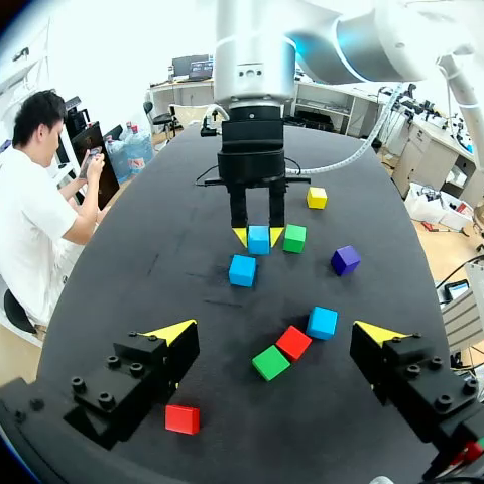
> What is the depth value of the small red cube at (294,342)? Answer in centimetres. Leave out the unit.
22.2
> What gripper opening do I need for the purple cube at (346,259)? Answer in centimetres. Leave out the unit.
4.2
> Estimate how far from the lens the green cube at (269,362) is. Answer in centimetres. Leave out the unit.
20.5
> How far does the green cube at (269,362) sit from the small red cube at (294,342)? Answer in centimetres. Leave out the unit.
3.7
